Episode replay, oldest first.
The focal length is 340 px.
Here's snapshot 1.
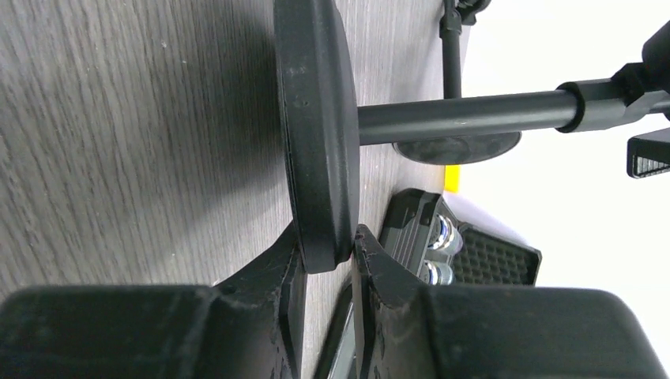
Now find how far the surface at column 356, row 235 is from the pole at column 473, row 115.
Around 2.7 inches.
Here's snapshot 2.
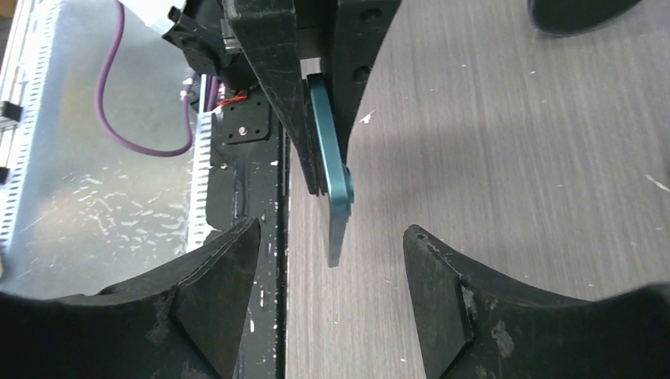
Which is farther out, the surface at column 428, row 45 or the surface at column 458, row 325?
The surface at column 428, row 45.
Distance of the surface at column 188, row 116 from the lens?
Around 19.2 inches.
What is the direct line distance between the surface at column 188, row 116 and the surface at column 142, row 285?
Around 18.1 inches.
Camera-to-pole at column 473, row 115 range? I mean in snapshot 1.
Around 5.5 inches.
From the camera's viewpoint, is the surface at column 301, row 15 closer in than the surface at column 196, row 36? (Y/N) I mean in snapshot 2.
Y.
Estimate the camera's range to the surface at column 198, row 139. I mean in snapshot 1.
Around 5.5 inches.
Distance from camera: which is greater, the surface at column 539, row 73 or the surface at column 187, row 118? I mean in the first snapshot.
The surface at column 539, row 73.
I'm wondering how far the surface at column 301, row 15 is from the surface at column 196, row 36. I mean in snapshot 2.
Around 10.2 inches.
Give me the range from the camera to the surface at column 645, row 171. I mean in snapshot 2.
Around 12.6 inches.
